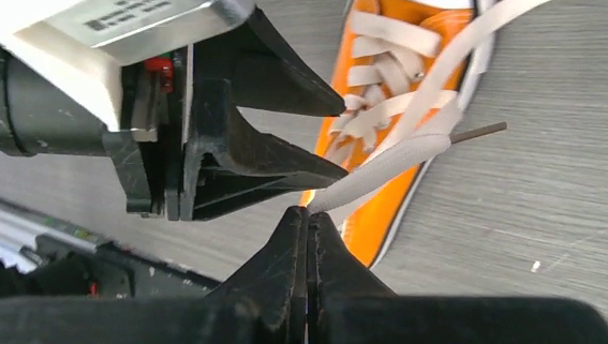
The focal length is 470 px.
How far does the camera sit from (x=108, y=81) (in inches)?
4.75

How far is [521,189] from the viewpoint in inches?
11.17

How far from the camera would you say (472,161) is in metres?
0.30

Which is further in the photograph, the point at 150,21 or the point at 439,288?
the point at 439,288

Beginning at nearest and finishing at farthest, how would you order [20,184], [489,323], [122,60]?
[489,323] → [122,60] → [20,184]

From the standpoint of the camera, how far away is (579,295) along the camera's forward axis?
0.28 meters

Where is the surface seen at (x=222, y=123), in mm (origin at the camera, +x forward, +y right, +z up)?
(135, -24, 14)

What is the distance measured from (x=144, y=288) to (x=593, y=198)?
1.508ft

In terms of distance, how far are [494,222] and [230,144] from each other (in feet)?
0.72

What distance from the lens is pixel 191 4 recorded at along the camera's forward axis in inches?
3.82

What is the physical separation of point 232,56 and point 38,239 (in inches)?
22.46

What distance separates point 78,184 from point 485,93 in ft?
1.59

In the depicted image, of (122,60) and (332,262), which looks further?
(122,60)

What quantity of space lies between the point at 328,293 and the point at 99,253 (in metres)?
0.55

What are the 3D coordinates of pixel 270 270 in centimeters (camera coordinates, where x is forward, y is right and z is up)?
(9.0, -0.6, -1.9)

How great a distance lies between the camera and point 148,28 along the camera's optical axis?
0.342 feet

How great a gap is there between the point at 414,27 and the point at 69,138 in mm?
175

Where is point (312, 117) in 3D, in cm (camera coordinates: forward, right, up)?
(35.5, 0.7, 4.2)

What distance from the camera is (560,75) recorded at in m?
0.26

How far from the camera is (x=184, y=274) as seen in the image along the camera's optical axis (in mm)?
499

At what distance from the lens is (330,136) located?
278mm

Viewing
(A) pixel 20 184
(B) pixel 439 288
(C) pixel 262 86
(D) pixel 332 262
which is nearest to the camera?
(D) pixel 332 262

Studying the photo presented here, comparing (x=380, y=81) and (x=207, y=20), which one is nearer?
(x=207, y=20)
